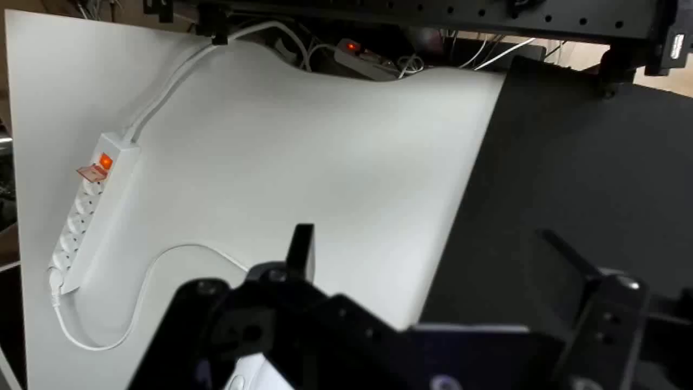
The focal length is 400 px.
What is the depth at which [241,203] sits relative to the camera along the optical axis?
24.50 inches

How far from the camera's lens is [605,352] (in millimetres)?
80

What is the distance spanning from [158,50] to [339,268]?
1.418ft

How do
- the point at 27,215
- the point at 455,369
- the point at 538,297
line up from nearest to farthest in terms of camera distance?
the point at 455,369 < the point at 538,297 < the point at 27,215

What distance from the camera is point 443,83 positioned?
20.12 inches

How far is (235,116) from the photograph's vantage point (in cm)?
59.5

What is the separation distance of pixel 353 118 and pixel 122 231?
460 mm

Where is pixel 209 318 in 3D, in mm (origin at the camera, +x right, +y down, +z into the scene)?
(-34, 29, 96)

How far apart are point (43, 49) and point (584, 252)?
0.883m

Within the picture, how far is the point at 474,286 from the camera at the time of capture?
1.800 feet

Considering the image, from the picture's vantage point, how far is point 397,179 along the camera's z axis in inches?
21.67

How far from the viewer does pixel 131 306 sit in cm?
72.5

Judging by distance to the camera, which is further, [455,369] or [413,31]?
[413,31]

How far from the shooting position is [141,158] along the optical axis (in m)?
0.654

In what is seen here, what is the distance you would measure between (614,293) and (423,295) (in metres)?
0.479

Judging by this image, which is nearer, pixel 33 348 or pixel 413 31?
pixel 413 31

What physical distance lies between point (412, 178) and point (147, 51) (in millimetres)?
449

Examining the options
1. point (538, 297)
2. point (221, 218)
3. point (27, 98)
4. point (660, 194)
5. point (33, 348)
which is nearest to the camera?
point (660, 194)

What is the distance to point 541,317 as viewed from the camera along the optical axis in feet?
1.745

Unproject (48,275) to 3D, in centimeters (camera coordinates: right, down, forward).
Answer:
(-53.8, 14.1, 71.2)

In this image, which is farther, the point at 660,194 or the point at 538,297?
the point at 538,297

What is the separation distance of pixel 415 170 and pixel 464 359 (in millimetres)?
465

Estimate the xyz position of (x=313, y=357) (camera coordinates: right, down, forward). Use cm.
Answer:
(-0.9, 3.9, 9.8)
